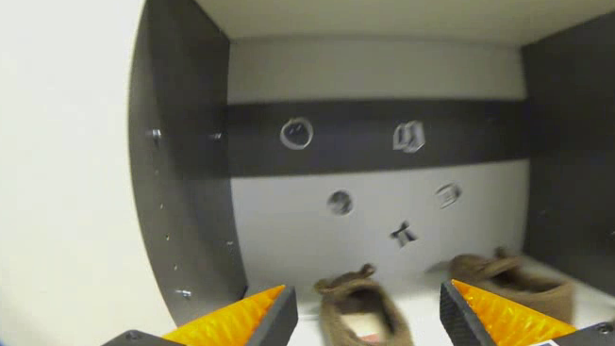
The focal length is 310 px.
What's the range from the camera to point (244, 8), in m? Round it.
0.31 meters
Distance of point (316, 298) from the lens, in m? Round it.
0.43 meters
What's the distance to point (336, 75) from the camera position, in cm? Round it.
41 centimeters
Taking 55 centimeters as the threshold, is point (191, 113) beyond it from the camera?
No
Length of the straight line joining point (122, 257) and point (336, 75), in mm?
374 millimeters
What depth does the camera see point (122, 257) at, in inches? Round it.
6 inches
